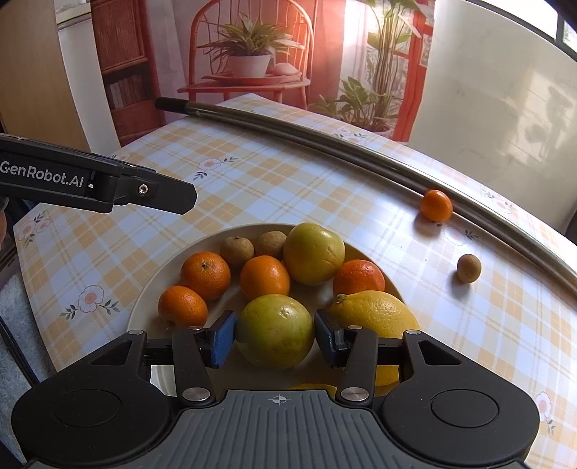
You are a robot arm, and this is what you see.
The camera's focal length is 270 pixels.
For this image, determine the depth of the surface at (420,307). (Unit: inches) About 8.2 inches
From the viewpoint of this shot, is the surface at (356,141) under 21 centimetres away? No
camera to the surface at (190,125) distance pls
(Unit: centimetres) About 44.4 centimetres
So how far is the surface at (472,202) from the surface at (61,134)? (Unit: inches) About 52.3 inches
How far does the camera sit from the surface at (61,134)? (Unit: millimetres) About 770 millimetres
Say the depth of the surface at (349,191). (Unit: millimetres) About 310 millimetres
